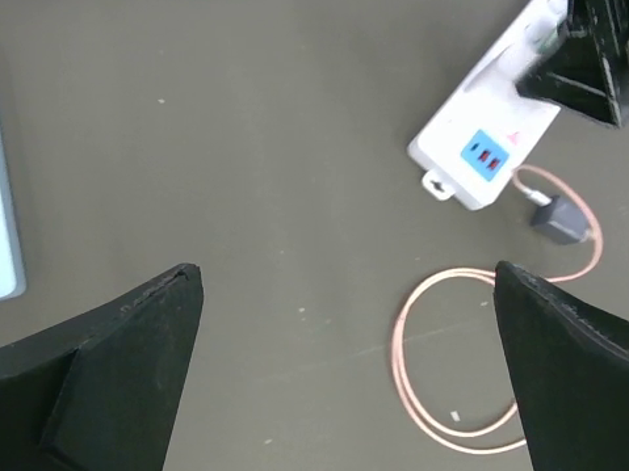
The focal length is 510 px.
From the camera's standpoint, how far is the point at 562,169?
1.456ft

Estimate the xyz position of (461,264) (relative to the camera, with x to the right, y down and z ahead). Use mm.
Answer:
(120, 23, 413)

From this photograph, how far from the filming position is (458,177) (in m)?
0.39

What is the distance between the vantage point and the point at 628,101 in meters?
0.27

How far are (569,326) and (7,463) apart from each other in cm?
9.2

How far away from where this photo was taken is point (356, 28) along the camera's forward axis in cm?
42.7

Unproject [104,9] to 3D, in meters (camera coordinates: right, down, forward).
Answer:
(-0.160, -0.173, 0.390)

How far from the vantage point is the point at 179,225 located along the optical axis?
14.83 inches

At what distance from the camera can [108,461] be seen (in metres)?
0.10

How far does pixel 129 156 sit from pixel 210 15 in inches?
5.21

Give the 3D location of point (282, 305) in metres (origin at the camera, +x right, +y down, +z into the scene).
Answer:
(-0.023, 0.051, 0.382)

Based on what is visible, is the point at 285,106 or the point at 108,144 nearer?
the point at 108,144

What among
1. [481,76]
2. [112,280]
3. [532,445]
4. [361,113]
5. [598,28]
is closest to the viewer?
[532,445]

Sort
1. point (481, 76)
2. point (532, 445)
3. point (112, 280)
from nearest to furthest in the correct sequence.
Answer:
1. point (532, 445)
2. point (112, 280)
3. point (481, 76)

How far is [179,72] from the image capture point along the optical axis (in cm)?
39.3

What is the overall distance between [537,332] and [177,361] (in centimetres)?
8.7

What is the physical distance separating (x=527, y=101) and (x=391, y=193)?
128mm

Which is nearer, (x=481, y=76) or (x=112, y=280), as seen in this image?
(x=112, y=280)

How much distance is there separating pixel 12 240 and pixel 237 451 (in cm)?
20.4

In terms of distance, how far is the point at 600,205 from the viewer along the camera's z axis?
1.462 feet

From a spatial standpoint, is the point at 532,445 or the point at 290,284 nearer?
the point at 532,445

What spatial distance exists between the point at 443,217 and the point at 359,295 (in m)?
0.10

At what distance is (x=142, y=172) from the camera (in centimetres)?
37.7
